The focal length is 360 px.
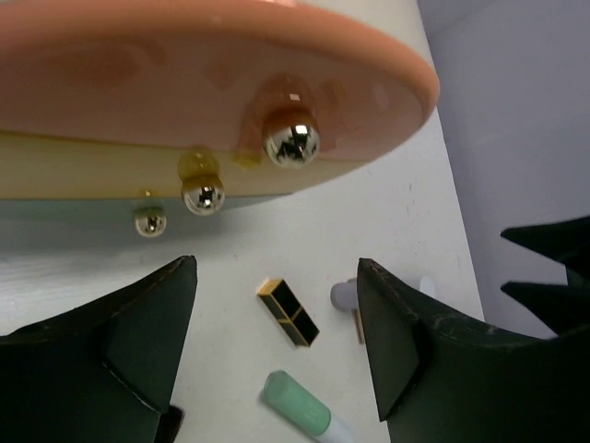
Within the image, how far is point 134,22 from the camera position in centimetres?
8.2

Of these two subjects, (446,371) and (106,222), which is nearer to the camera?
(446,371)

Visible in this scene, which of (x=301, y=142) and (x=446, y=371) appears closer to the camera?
(x=446, y=371)

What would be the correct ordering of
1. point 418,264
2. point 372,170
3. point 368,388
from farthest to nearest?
point 418,264
point 372,170
point 368,388

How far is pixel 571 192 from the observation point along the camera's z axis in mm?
610

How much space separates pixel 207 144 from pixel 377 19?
3.10 inches

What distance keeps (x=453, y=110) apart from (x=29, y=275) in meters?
0.77

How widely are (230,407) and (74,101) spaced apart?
29.9 cm

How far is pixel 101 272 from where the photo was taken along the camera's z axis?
278 mm

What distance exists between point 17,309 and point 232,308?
168 mm

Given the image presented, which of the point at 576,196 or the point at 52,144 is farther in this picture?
the point at 576,196

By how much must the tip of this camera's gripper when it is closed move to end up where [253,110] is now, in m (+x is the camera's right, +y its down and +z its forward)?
(-0.007, -0.058, -0.020)

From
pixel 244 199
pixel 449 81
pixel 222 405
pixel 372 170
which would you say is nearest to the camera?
pixel 244 199

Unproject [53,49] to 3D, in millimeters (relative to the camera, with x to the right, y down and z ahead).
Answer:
(-55, -41, 83)

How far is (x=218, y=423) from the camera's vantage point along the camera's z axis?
1.038 ft

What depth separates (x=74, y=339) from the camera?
0.221 ft

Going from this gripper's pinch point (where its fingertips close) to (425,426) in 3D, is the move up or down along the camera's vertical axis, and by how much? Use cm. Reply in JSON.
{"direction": "down", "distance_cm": 2.7}

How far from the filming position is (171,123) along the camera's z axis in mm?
126

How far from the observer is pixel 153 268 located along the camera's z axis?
304 mm

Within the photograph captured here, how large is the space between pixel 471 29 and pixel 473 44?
0.095 feet

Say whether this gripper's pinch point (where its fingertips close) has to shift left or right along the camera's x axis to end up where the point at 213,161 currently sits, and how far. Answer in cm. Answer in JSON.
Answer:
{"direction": "left", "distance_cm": 3.0}

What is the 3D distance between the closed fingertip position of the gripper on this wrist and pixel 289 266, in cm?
25.1

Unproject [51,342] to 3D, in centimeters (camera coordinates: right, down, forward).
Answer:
(-4.1, 2.0, 6.2)

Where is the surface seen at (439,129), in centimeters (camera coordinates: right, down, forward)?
(29.5, -18.6, 70.2)

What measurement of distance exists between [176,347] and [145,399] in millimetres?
28

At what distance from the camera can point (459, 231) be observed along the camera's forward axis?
68.1cm

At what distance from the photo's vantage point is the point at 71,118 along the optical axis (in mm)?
110
